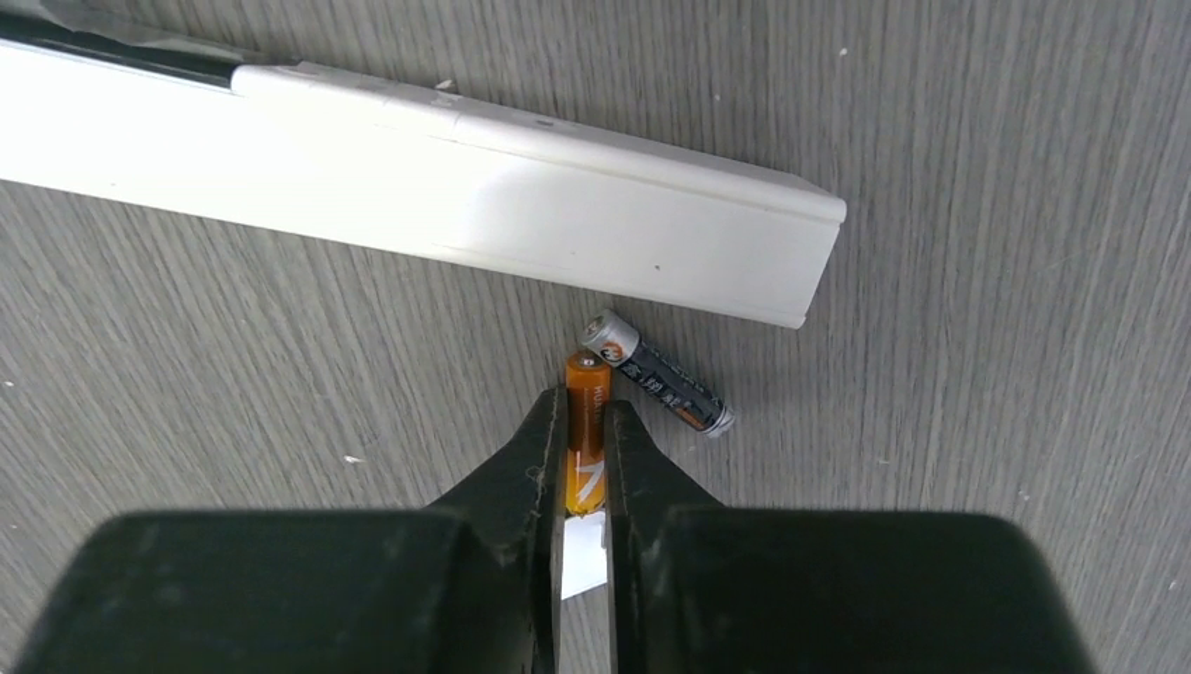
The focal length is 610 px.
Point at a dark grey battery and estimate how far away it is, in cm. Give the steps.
Pixel: (660, 378)
Edge pixels: (590, 323), (728, 427)
Size in the image = √((728 − 590)² + (427 − 323)²) = 173 px
Real size ≈ 4.2 cm
Depth = focal length × real size / size in the image = 610 × 4.2 / 173 = 14.8 cm
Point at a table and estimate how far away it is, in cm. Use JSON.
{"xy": [982, 211], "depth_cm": 13.6}
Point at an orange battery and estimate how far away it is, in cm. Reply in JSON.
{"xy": [589, 400], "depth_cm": 13.8}
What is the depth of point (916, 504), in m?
0.175
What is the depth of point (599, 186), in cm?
9.9
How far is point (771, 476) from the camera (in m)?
0.166
